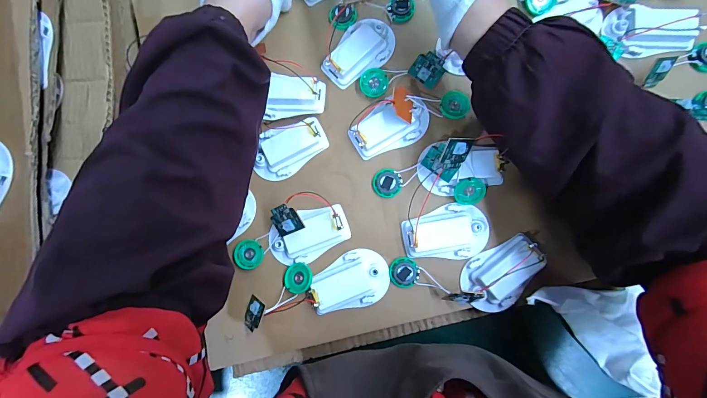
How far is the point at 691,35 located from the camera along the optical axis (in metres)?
0.30

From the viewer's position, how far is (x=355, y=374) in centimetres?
25.2

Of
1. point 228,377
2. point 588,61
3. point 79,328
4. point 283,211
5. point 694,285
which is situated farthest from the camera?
point 228,377

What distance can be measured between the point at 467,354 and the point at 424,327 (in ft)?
0.27

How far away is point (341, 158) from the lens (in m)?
0.34

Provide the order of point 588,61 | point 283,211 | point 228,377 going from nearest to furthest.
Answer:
point 588,61 → point 283,211 → point 228,377

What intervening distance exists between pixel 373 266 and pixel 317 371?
103mm

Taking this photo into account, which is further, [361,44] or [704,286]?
[361,44]

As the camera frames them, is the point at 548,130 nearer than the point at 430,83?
Yes

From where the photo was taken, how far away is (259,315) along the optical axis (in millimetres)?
308

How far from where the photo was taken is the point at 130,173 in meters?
0.20

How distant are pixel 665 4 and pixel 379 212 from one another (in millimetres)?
335

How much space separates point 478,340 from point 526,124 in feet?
0.75

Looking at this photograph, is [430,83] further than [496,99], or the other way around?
[430,83]

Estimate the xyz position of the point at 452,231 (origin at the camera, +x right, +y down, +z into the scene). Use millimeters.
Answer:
(93, 31, 309)

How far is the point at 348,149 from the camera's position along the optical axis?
0.34 metres

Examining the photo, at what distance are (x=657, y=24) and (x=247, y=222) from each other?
428 mm

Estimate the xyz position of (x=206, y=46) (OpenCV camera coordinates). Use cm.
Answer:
(-10.5, -10.9, 23.5)

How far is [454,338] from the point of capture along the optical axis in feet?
1.10

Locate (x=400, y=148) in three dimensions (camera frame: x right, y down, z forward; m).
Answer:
(0.048, -0.050, 0.329)

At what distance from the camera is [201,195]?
0.23 meters

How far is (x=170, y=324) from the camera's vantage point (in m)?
0.19

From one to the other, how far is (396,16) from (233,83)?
0.620 ft
